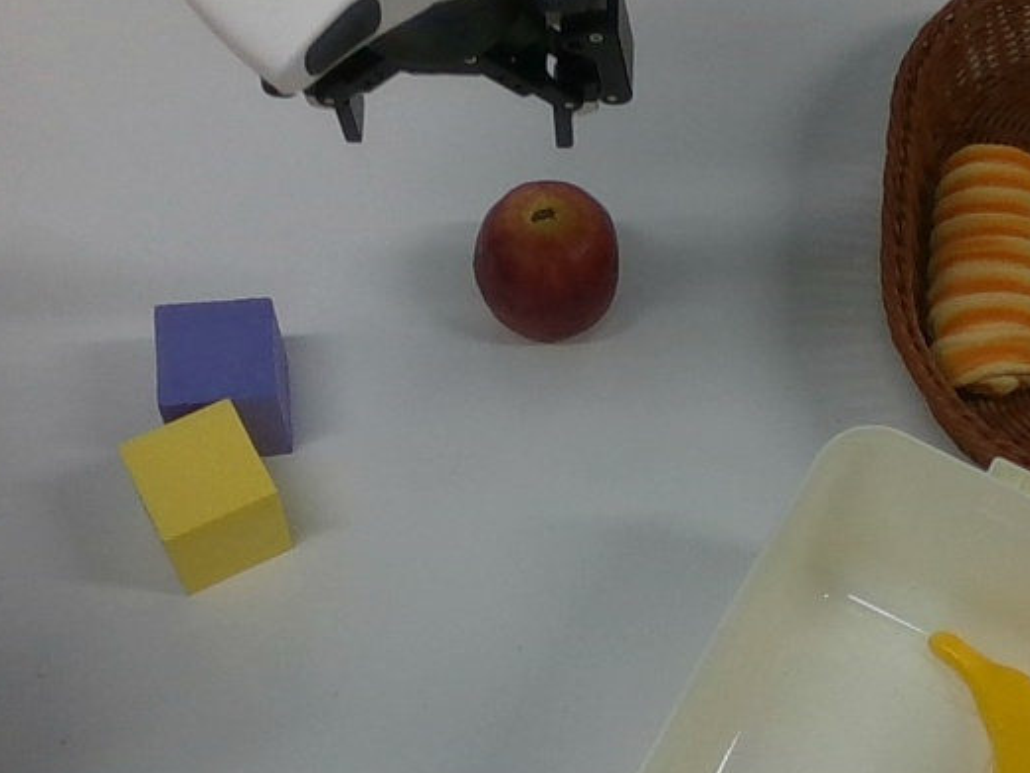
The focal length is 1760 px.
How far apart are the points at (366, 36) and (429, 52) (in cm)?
2.5
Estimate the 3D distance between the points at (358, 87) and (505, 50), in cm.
6.4
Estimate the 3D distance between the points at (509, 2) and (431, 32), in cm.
3.2
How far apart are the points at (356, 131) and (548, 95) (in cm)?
9.5
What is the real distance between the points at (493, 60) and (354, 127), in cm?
10.0
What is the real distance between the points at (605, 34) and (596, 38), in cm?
0.4
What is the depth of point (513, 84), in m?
0.71
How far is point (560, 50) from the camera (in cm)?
72.8
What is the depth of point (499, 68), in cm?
69.6
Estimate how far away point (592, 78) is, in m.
0.71
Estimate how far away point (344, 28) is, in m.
0.58
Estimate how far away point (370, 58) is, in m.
0.69
